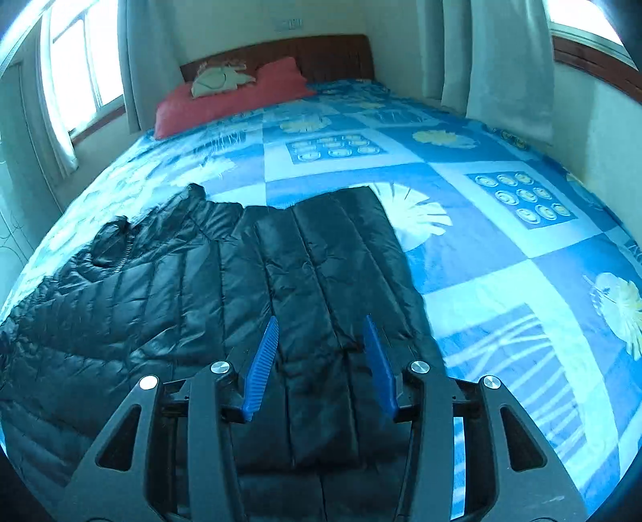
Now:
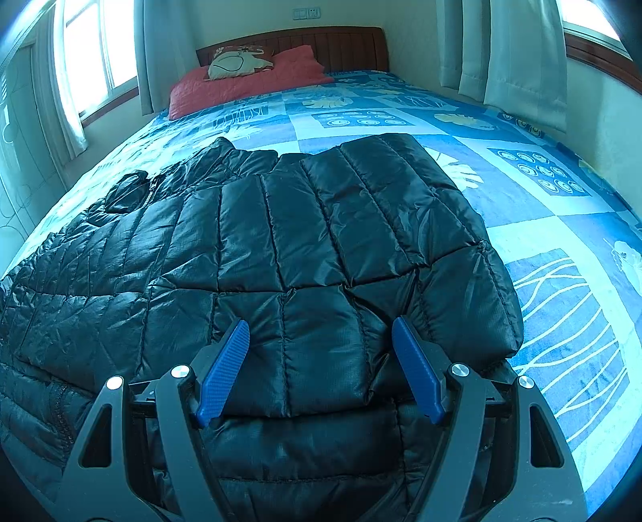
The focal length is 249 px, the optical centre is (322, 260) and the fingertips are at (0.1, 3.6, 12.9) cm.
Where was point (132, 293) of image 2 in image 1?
[118, 362]
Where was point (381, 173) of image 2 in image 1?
[326, 242]
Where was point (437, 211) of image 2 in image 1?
[374, 289]
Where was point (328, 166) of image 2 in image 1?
[279, 233]
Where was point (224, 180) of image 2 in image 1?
[192, 239]
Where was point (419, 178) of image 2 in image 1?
[364, 246]
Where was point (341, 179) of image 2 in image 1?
[288, 248]
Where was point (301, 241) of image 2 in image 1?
[245, 319]
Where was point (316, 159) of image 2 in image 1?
[269, 222]
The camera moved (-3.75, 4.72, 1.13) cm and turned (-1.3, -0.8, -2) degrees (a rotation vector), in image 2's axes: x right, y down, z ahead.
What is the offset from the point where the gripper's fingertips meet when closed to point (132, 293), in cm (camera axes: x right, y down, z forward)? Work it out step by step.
Match in image 1: (118, 362)
Lens distortion: too large to triangulate
Depth by eye ≈ 13.1 cm
Right of the camera ≈ -12.9 cm
Down from the camera ≈ 2.2 cm
Offset = (right, down, depth) - fingertips = (-12.9, 2.2, 13.1) - (0.1, 3.6, 12.9) = (-13.0, -1.4, 0.2) cm
Between the fingers? no
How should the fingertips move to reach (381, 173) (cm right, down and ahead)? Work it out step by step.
Match in image 1: (326, 242)
Lens distortion: too large to triangulate
Depth by eye ≈ 17.3 cm
Right of the camera ≈ 4.4 cm
Down from the camera ≈ -6.4 cm
Offset = (right, down, depth) - fingertips = (4.4, -6.4, 17.3) - (0.1, 3.6, 12.9) = (4.3, -10.0, 4.4) cm
Between the fingers? no
